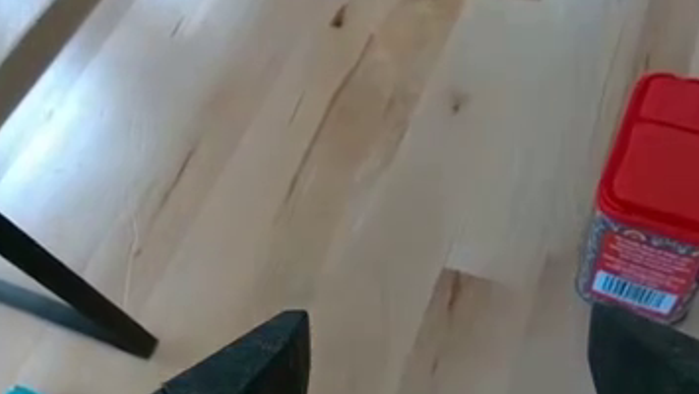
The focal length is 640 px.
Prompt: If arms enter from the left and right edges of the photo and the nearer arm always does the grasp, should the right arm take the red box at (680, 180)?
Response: yes

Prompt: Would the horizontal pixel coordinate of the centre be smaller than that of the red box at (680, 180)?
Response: yes

